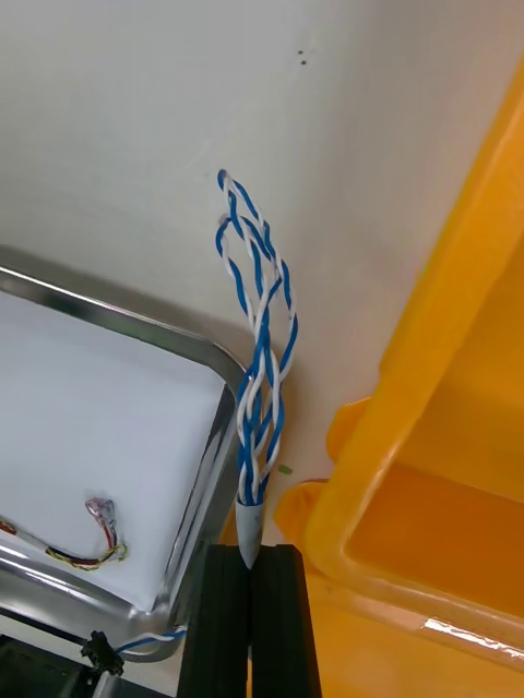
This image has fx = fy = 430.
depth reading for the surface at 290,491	0.240 m
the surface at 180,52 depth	0.162 m
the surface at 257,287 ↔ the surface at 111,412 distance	0.111 m
